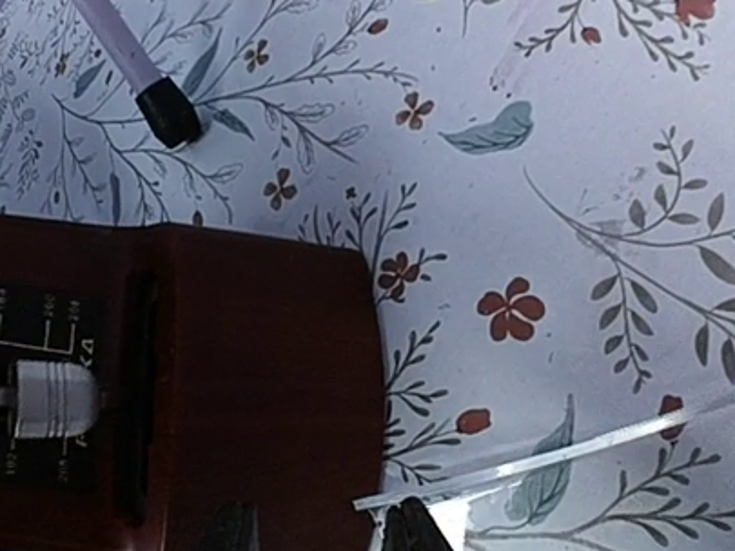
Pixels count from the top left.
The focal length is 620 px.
What's the depth of point 155,542 in this frame?
a. 11 centimeters
b. 5 centimeters
c. 3 centimeters
d. 1 centimeter
=> a. 11 centimeters
Can you tell me whether point 336,93 or point 643,423 is closer to the camera?
a. point 643,423
b. point 336,93
=> a. point 643,423
Compare the depth of point 677,225 and point 454,385; which is closer to the camera?
a. point 454,385
b. point 677,225
=> b. point 677,225
Estimate depth: point 554,49.
a. 16 centimeters
b. 24 centimeters
=> a. 16 centimeters
How far is point 387,423 from me, looking through this camera?
a. 8 centimeters
b. 16 centimeters
=> b. 16 centimeters
